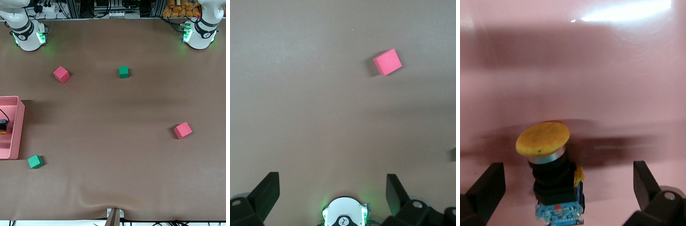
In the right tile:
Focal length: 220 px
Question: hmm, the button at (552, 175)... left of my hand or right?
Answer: That's left.

